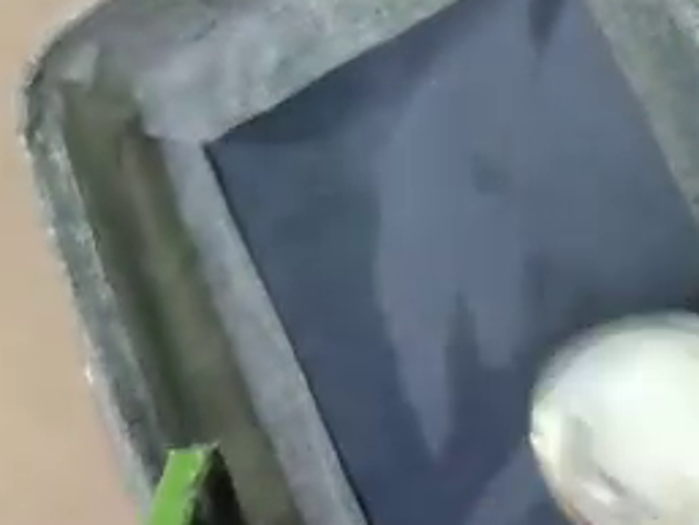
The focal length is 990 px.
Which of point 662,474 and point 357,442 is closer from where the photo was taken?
point 662,474

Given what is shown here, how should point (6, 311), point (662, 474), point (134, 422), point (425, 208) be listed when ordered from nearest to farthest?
point (662, 474) < point (134, 422) < point (425, 208) < point (6, 311)

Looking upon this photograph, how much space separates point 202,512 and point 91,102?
10.44 inches

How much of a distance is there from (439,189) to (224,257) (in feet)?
0.300

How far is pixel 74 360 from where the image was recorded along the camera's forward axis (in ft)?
1.430

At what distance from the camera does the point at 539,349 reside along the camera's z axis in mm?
346

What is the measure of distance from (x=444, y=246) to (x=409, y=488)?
0.305 ft

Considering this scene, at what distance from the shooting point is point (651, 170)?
32.6 cm

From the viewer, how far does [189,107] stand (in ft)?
1.253

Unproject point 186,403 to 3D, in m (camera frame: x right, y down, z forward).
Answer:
(-0.059, 0.051, 0.352)

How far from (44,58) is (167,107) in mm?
61

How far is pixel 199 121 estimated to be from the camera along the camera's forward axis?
1.258 ft

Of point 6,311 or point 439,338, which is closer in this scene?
point 439,338

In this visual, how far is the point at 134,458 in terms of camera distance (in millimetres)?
319

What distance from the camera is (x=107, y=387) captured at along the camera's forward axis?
1.060ft

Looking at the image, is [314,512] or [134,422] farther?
[314,512]

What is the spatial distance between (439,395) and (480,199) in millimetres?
74

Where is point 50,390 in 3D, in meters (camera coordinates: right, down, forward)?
(-0.139, 0.060, 0.442)

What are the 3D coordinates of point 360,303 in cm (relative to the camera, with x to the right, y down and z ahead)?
(0.4, 1.5, 37.3)

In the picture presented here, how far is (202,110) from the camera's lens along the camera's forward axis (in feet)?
1.252

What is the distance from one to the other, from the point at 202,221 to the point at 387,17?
109 millimetres

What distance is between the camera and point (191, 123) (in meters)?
0.384

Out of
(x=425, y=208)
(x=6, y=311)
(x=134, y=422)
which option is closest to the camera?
(x=134, y=422)
